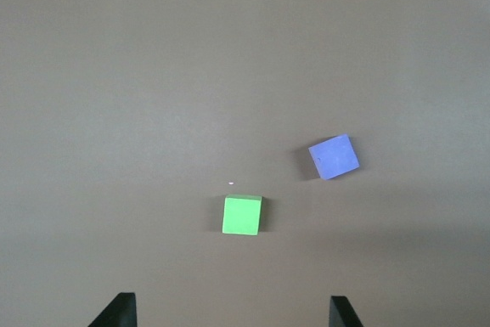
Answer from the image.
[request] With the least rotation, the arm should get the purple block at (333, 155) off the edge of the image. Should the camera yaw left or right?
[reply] left
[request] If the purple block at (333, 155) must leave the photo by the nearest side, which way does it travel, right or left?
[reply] right
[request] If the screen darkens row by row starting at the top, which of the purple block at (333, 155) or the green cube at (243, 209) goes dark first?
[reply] the purple block
